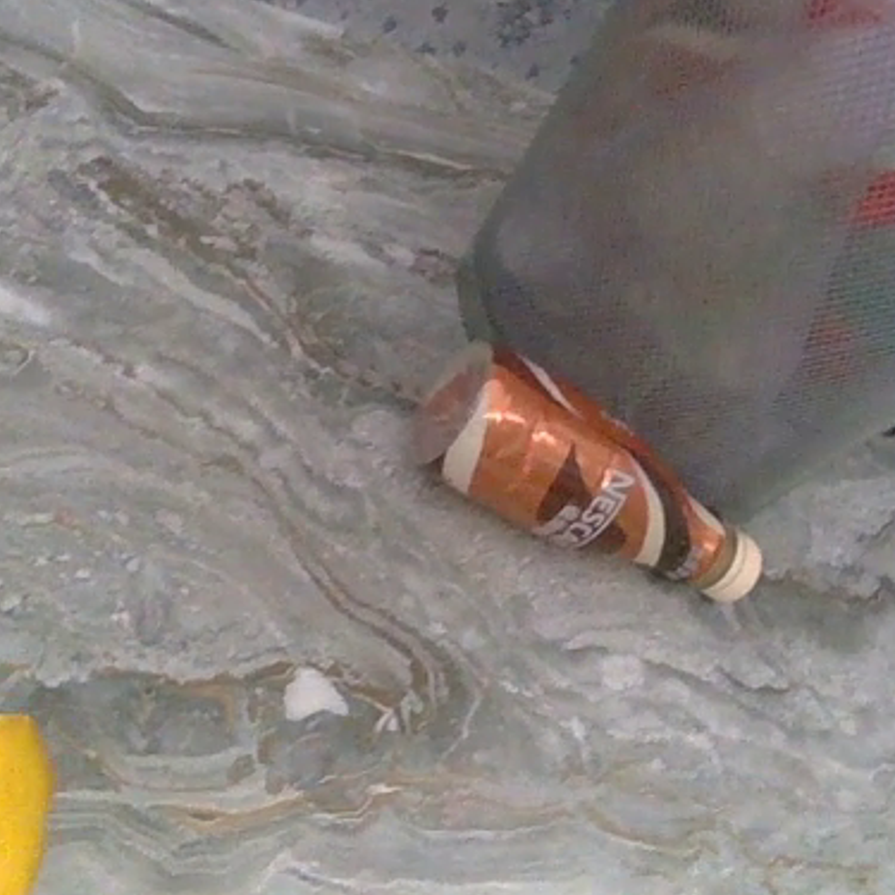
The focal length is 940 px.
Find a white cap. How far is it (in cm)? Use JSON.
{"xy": [745, 571], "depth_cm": 40.9}
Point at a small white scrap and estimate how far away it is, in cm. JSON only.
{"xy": [311, 695], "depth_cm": 30.6}
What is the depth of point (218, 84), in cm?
47.4
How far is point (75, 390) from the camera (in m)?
0.329
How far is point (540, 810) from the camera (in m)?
0.323
